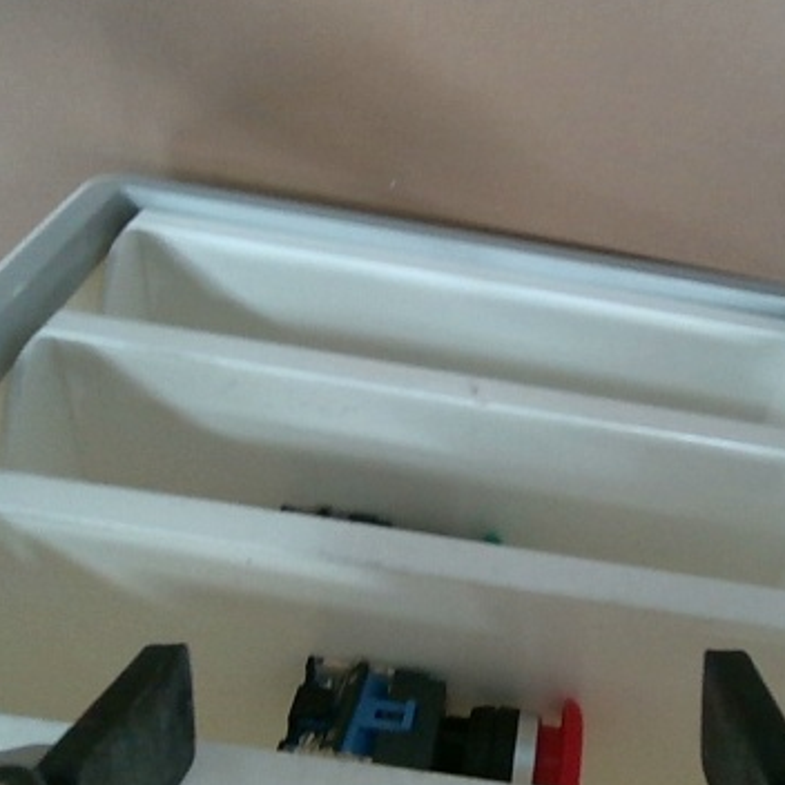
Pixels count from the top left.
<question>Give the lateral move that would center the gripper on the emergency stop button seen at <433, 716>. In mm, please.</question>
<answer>left: 8</answer>
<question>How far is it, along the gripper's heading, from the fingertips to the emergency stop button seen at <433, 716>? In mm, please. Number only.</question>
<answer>60</answer>
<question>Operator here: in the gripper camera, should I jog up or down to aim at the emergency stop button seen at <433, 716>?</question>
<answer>down</answer>
